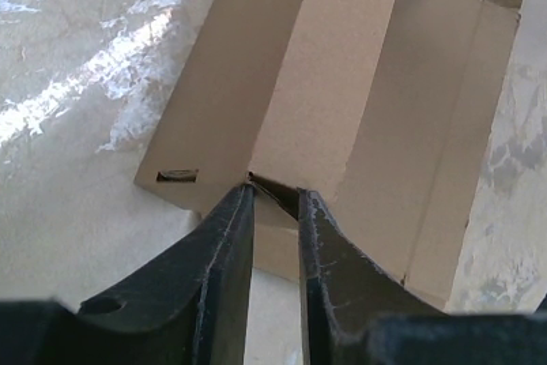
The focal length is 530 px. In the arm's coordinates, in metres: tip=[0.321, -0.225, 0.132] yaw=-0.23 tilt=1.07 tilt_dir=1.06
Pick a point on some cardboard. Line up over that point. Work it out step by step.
Cardboard: at (287, 96)
Going straight down, the gripper lands at: (274, 198)
Gap right in the image ≈ 0.002 m
Gap up in the image ≈ 0.028 m
Image right, in the arm's axes = (cos(yaw), sin(yaw)) = (cos(-0.23), sin(-0.23)) = (0.974, -0.228)
Image up, in the arm's axes = (-sin(yaw), cos(yaw)) = (0.228, 0.974)
Move = gap right · image right + gap up · image up = 0.002 · (0.974, -0.228) + 0.028 · (0.228, 0.974) = (0.008, 0.027) m
New position = tip + move = (0.321, -0.225) + (0.008, 0.027) = (0.329, -0.198) m
Distance to move = √(0.008² + 0.027²) = 0.028 m
Lined up to begin with (within 0.02 m)? 0.028 ≥ 0.02, so no
